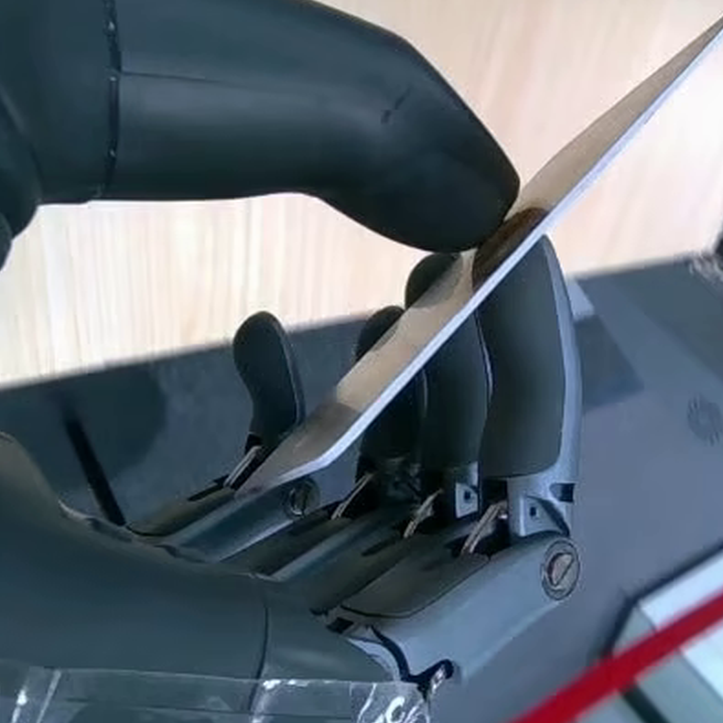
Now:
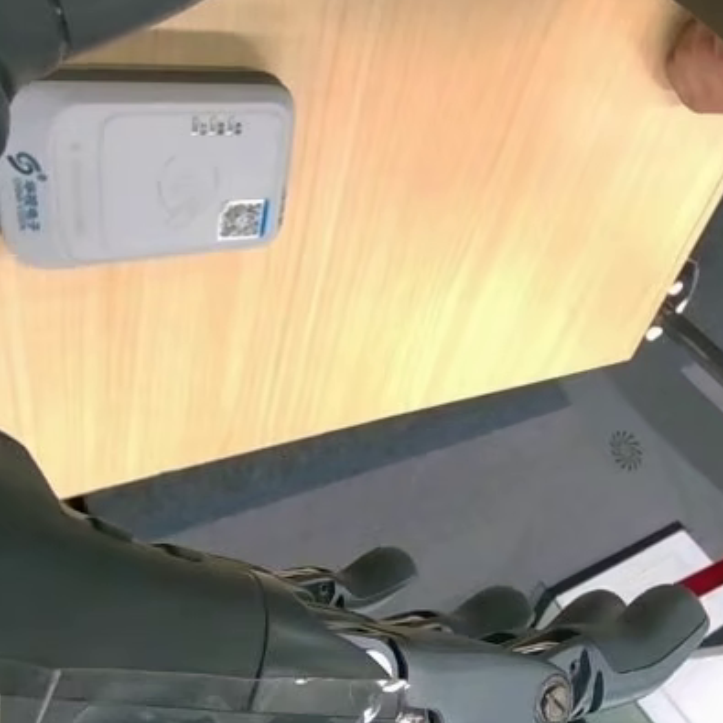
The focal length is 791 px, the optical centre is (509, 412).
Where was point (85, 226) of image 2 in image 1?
out of view
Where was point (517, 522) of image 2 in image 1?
[589, 522]
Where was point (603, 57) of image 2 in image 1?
out of view
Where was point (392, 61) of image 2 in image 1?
out of view
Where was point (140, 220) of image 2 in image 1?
out of view
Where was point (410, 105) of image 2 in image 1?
out of view
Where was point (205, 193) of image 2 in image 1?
out of view
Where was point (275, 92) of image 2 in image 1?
out of view
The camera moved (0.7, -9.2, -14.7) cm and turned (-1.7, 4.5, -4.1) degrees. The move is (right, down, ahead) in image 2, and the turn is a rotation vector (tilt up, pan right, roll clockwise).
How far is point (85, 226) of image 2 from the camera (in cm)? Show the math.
In image 1: out of view, so can't triangulate
Depth ≈ 34.7 cm
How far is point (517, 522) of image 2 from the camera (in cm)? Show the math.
In image 1: (589, 522)
Lens distortion: small
With the camera's turn undone = (589, 522) rotated by (1.7, -4.5, 4.1) degrees = (519, 501)
Disparity in y = 501 - 522 = -21 px
Pixels from centre = 501 - 412 = 89 px
Depth = (focal length * move down - pixels from centre * move ahead) / disparity = (791 * (-9.2) - 89 * (-14.7)) / (-21) = (-7277.2 - (-1308.3)) / (-21) = -5968.9 / (-21) = 284.2 cm
